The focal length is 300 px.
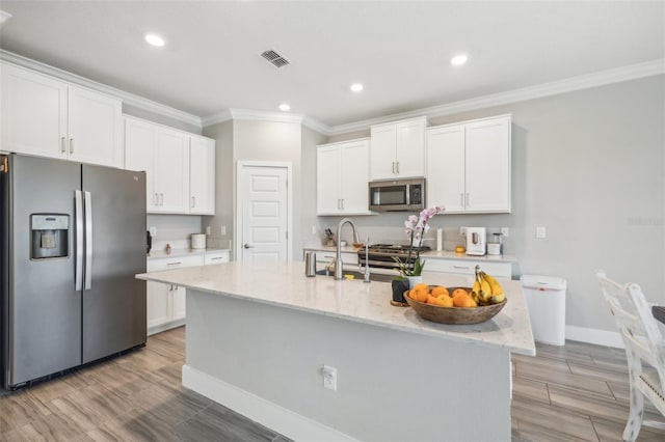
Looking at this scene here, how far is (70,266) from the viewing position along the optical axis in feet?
8.07

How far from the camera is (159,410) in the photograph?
6.61 ft

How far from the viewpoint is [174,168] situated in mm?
3773

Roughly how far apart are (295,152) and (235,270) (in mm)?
2424

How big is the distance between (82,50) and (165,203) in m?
1.66

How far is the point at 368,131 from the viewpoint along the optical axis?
4.53 m

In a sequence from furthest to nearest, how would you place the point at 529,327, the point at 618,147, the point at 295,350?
1. the point at 618,147
2. the point at 295,350
3. the point at 529,327

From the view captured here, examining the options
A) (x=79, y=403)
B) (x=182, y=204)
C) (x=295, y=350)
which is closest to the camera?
(x=295, y=350)

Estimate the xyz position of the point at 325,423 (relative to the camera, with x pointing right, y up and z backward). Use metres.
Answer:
(-0.04, -1.09, -1.63)

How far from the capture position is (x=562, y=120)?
10.8ft

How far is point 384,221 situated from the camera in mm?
4348

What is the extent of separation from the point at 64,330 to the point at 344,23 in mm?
3243

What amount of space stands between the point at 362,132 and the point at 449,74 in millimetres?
1708

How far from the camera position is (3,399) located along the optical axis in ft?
6.93

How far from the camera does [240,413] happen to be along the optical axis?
6.41 ft

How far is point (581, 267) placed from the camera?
3.20m

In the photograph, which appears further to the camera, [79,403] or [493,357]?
[79,403]

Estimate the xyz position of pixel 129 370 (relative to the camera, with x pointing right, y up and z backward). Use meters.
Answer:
(-1.71, -1.26, -2.56)

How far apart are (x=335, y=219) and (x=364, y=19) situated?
2.98 m

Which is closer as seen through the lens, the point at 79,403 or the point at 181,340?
the point at 79,403

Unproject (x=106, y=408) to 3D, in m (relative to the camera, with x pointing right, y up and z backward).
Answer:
(-1.52, -1.26, -2.04)

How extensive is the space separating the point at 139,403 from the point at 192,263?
1.78 m

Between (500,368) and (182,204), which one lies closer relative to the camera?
(500,368)
